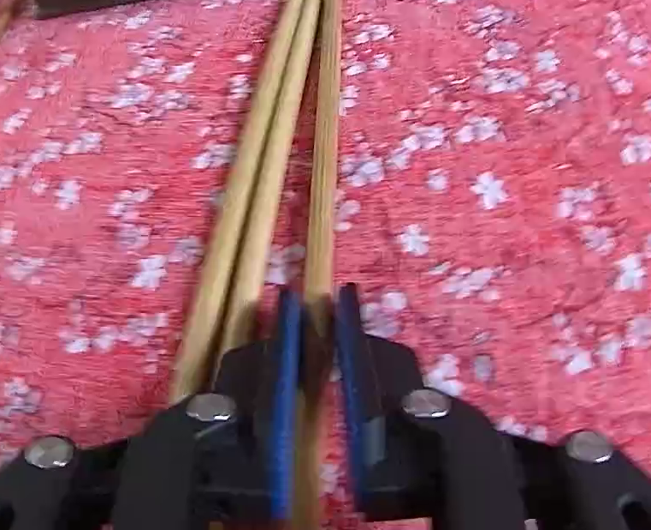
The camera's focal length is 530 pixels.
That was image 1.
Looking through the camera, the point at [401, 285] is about 13 cm away.
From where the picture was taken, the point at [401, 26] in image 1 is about 17 cm away.
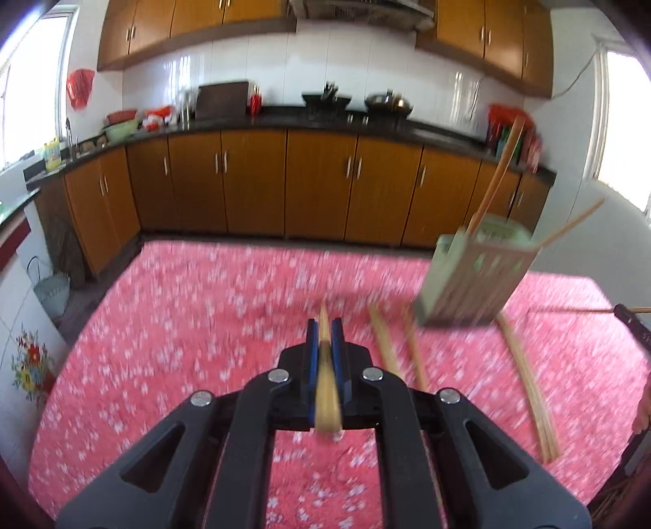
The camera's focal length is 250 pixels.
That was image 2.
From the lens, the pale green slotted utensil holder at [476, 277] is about 24 cm away.
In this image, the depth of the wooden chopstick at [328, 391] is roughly 8 cm.
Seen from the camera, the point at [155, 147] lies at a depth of 117 cm.
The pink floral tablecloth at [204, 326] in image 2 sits 27 cm from the camera.
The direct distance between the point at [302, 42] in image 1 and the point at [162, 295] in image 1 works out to 10 cm.
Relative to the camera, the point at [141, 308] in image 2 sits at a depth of 27 cm.
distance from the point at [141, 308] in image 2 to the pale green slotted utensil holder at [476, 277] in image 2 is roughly 42 cm
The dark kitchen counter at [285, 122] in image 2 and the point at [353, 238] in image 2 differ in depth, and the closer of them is the dark kitchen counter at [285, 122] in image 2.
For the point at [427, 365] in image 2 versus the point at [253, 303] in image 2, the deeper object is the point at [253, 303] in image 2.
